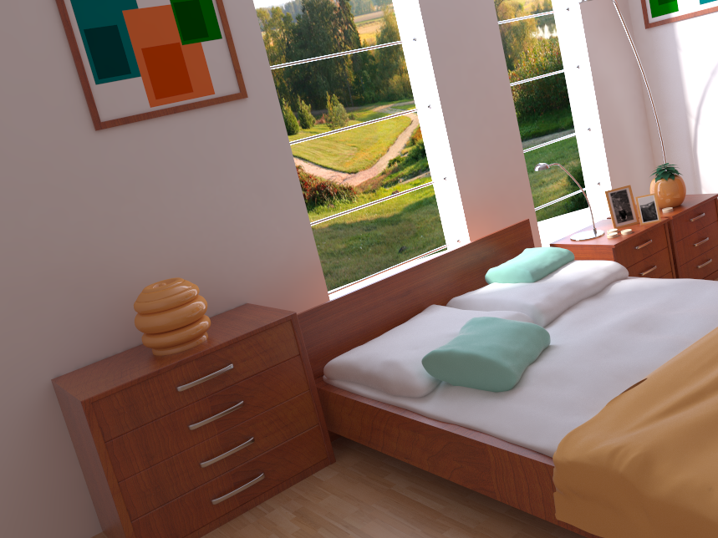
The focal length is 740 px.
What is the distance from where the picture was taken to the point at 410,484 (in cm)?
260

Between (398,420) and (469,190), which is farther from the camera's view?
(469,190)

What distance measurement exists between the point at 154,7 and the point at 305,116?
9.16 ft

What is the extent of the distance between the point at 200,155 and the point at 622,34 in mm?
2852

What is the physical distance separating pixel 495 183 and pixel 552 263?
0.77m

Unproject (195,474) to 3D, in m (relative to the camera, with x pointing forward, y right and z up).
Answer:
(2.57, -0.57, -0.71)

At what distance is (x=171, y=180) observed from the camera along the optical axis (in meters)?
2.89

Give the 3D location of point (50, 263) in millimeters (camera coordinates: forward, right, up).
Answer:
(2654, -1106, 20)

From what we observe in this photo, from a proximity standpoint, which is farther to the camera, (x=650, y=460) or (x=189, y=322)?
(x=189, y=322)

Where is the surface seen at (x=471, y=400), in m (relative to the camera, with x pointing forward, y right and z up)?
(2.39, 0.36, -0.42)

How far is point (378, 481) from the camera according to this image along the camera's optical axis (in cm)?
267

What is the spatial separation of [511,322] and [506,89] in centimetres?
169

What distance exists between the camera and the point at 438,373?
8.25ft

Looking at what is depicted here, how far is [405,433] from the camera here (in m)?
2.50

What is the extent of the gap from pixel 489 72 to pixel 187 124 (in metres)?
1.70

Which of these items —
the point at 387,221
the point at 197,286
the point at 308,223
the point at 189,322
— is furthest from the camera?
the point at 387,221

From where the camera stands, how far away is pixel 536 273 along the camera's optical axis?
10.5 ft

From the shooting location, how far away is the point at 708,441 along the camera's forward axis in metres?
1.81

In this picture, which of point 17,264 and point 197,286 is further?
point 197,286

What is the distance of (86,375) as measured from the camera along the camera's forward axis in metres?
2.61

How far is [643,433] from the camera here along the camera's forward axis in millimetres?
1888

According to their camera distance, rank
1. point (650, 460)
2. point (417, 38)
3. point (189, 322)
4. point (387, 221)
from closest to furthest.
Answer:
point (650, 460), point (189, 322), point (417, 38), point (387, 221)

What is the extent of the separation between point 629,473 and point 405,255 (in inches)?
171
